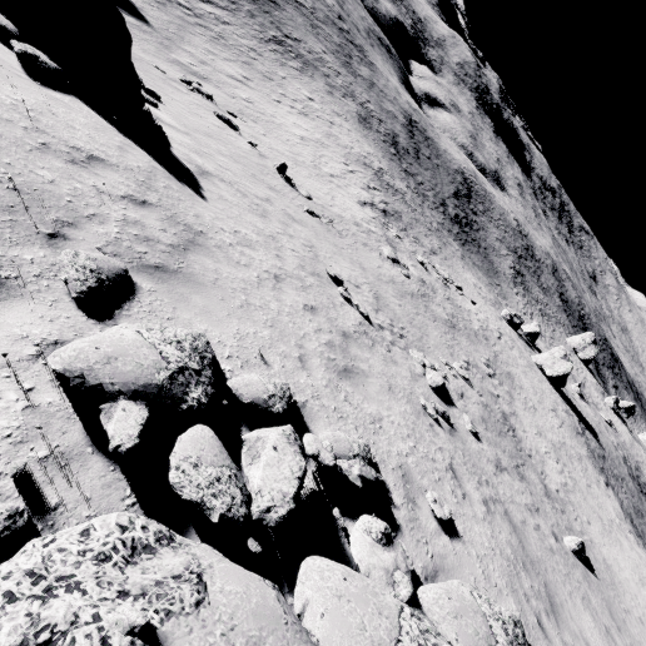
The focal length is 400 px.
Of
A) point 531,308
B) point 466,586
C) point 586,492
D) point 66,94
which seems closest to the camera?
point 466,586

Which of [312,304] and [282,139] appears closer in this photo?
[312,304]

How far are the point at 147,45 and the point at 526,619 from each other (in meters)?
29.5

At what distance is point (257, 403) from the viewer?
5229mm

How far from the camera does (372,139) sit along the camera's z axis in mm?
48656

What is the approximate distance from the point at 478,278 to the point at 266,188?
44.3 metres

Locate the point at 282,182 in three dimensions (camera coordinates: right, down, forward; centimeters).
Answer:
(-180, -637, 1888)

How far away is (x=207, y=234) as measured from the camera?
872cm

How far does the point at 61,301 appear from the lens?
187 inches

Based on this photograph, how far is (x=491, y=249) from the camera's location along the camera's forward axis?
2809 inches

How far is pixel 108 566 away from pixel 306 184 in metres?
21.4

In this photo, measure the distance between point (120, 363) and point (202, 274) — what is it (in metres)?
3.43

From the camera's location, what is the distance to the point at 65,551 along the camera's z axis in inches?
100

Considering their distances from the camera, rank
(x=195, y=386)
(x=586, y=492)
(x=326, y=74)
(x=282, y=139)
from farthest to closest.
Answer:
(x=326, y=74) → (x=282, y=139) → (x=586, y=492) → (x=195, y=386)

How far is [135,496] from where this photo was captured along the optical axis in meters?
3.64

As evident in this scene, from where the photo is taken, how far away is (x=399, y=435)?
25.6 ft

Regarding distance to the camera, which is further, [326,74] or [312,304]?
[326,74]

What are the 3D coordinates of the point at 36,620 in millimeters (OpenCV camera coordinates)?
(-1545, 1615, 2154)

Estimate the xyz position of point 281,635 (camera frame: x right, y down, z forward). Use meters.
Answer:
(-0.30, 2.29, 2.81)

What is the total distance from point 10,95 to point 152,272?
168 inches

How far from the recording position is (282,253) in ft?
37.3

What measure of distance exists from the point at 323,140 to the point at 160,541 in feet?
116

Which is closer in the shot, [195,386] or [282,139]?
[195,386]
